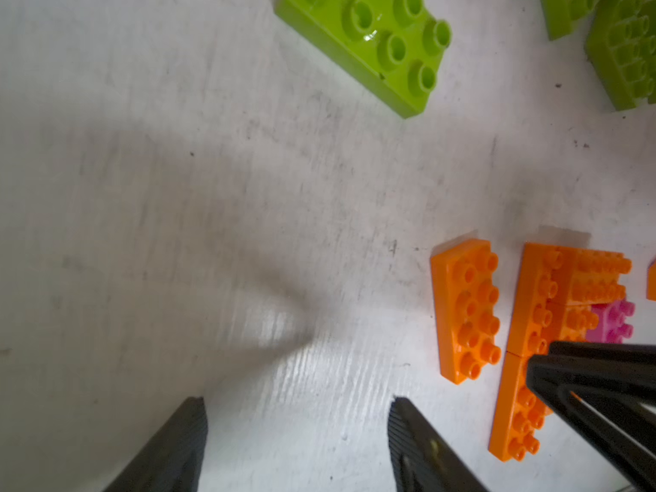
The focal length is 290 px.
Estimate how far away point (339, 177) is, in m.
0.11
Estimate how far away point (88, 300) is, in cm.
8.0
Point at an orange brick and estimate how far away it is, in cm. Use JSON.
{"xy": [467, 296], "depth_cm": 13.8}
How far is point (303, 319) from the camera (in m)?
0.11
